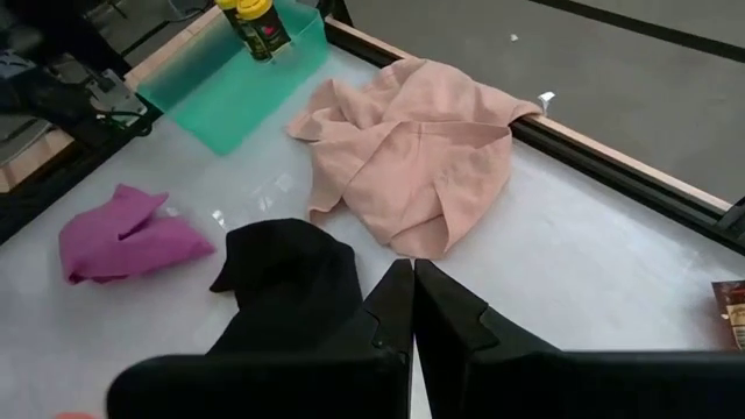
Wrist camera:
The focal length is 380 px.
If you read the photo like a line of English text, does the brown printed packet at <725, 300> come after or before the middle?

after

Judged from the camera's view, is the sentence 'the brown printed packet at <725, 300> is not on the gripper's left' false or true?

true

